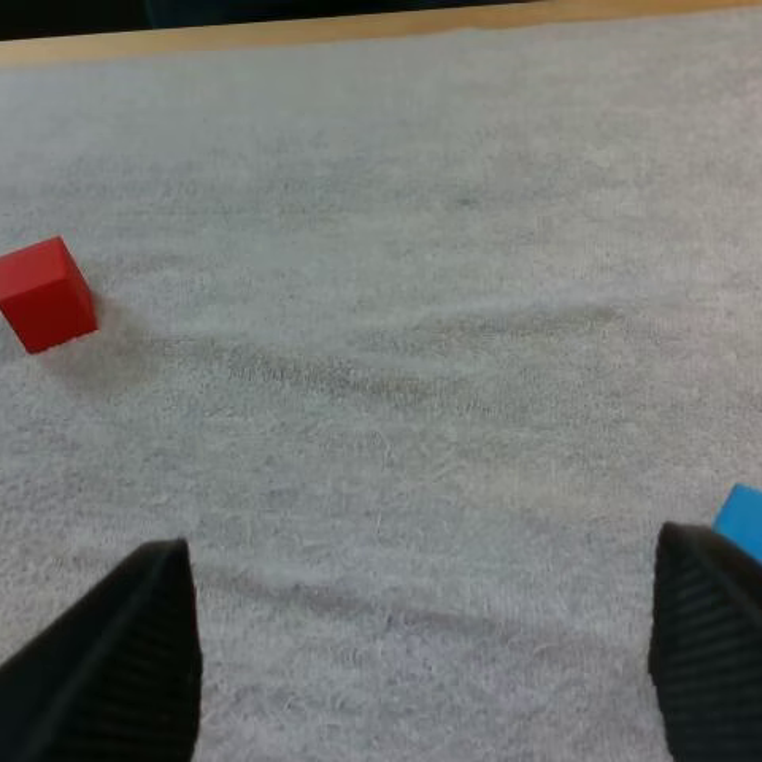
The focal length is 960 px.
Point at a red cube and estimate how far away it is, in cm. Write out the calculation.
Location: (43, 294)
Opposite edges: (23, 247), (60, 342)
Apparent size = √((60 − 23)² + (342 − 247)²) = 102 px
Real size ≈ 5.5 cm
Depth = focal length × real size ÷ apparent size = 960 × 5.5 ÷ 102 = 51.8 cm
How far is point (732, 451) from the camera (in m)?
0.390
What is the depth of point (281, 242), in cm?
54.9
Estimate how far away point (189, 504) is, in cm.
42.9
